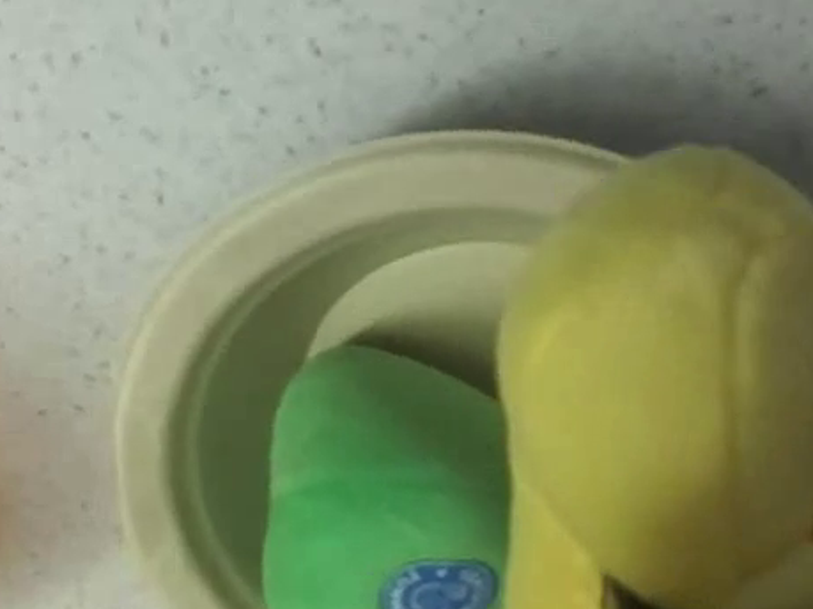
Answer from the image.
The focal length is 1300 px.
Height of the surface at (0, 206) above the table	0.0 cm
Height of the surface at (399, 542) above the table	6.1 cm
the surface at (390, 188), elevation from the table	3.7 cm
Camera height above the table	25.9 cm
